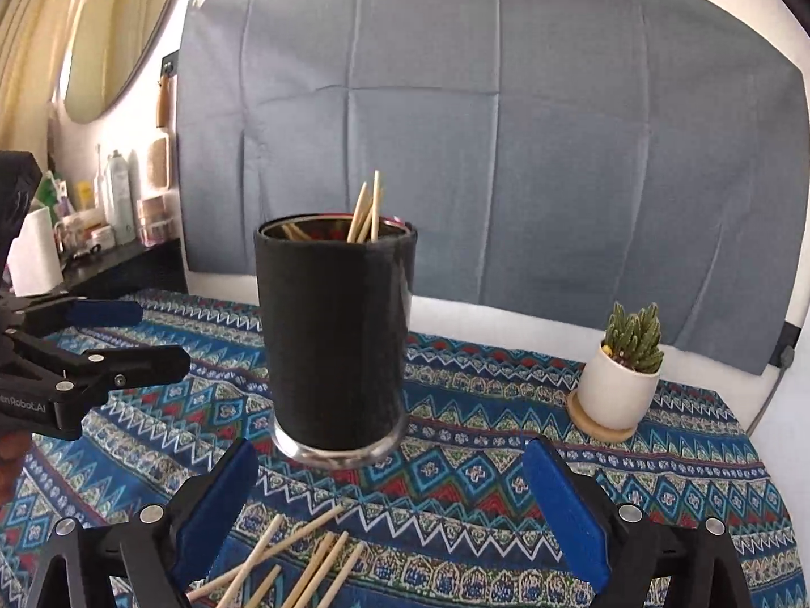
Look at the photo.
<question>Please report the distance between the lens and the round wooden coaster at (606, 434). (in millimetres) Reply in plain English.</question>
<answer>The distance from the camera to the round wooden coaster at (606, 434) is 270 millimetres.</answer>
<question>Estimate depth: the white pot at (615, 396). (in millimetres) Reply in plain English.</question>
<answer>The estimated depth of the white pot at (615, 396) from the camera is 258 millimetres.</answer>
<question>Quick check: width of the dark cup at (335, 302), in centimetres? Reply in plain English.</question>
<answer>Side to side, the width of the dark cup at (335, 302) is about 9.4 centimetres.</answer>
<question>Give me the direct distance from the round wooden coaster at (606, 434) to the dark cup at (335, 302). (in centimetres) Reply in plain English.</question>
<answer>As the crow flies, the round wooden coaster at (606, 434) to the dark cup at (335, 302) is 26.8 centimetres.</answer>
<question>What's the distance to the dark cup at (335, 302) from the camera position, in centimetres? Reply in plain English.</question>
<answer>In this image, the depth of the dark cup at (335, 302) is roughly 19.0 centimetres.</answer>
